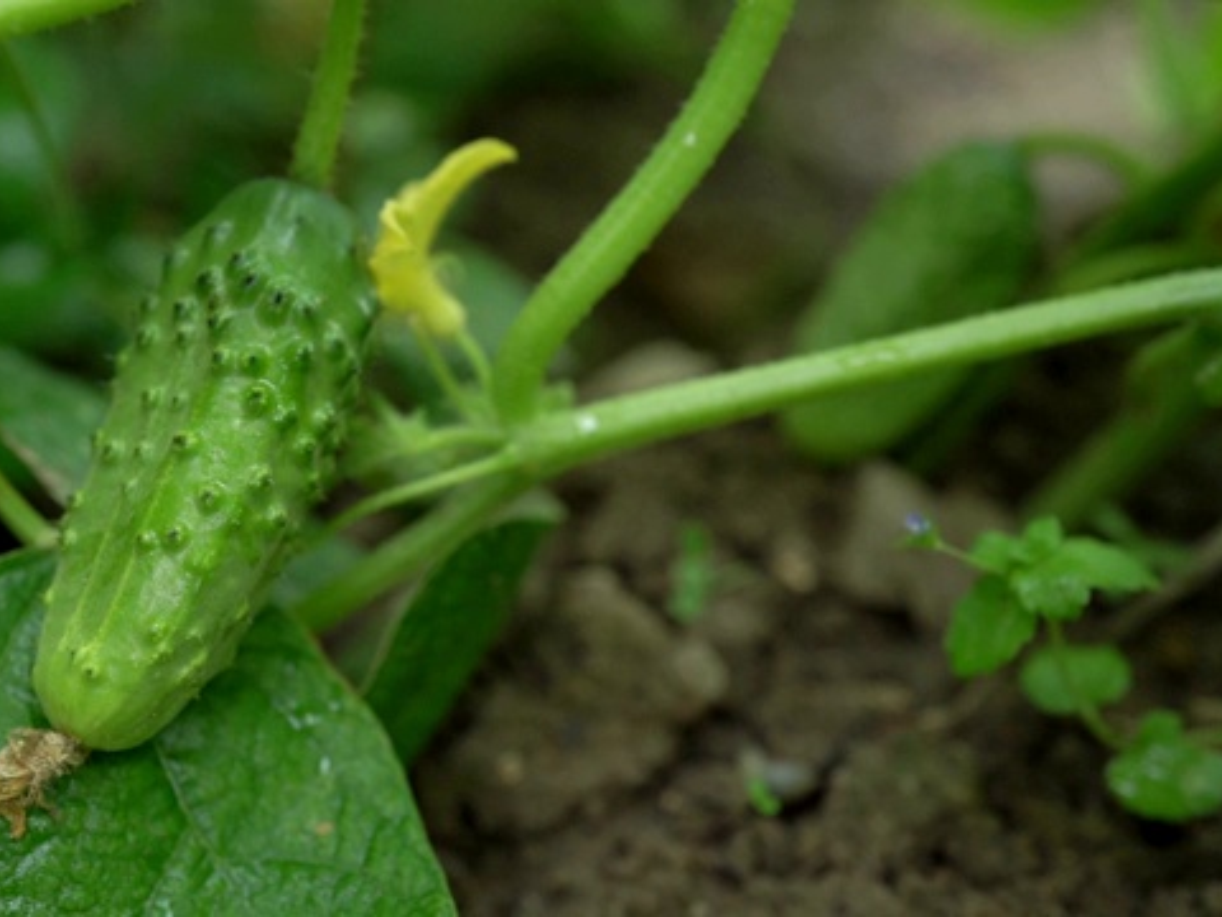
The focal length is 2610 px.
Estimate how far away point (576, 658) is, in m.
0.508
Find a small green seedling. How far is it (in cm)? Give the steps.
Pixel: (1080, 671)
Edges: (922, 518), (1215, 811)
Apparent size = √((1215 - 922)² + (811 - 518)²) = 414 px
Physical size ≈ 7.0 cm
Distance = focal length × physical size / apparent size = 2610 × 7.0 / 414 = 44.1 cm
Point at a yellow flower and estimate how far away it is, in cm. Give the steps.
Pixel: (418, 233)
Edges: (400, 314), (472, 141)
Apparent size = √((472 - 400)² + (314 - 141)²) = 187 px
Physical size ≈ 3.2 cm
Distance = focal length × physical size / apparent size = 2610 × 3.2 / 187 = 44.7 cm
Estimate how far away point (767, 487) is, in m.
0.554
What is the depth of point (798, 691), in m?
0.504
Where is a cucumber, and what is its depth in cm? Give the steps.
Pixel: (202, 459)
Edges: (85, 745), (314, 189)
Apparent size = √((314 - 85)² + (745 - 189)²) = 601 px
Physical size ≈ 9.5 cm
Distance = focal length × physical size / apparent size = 2610 × 9.5 / 601 = 41.3 cm
